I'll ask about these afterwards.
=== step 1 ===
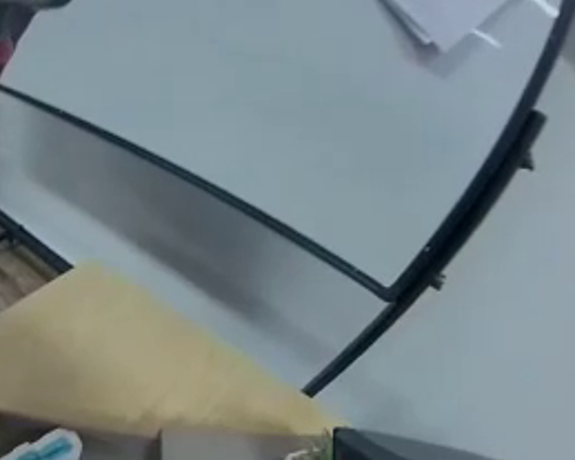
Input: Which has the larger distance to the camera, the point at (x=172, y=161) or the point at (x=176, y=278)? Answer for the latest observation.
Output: point at (x=176, y=278)
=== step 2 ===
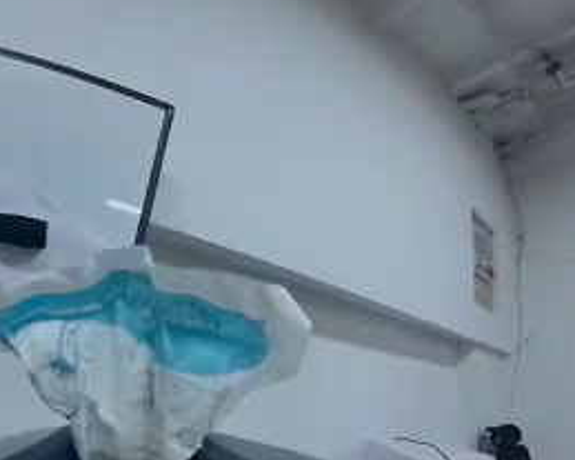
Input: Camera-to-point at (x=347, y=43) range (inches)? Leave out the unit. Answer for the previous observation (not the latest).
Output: 17.3
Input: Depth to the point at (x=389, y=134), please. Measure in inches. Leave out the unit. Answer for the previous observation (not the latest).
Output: 18.5
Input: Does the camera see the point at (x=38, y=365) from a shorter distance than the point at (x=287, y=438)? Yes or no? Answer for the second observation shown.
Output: yes
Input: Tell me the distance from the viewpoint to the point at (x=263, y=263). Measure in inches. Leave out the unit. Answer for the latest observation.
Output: 44.7
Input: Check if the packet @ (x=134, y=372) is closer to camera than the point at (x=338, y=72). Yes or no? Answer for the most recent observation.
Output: yes
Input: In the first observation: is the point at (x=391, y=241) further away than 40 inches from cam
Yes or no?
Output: no
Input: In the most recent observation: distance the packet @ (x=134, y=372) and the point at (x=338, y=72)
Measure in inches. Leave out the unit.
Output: 73.2
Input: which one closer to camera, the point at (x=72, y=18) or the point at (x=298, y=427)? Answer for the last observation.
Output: point at (x=72, y=18)
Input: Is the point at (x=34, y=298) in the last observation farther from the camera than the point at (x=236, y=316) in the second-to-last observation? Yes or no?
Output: no
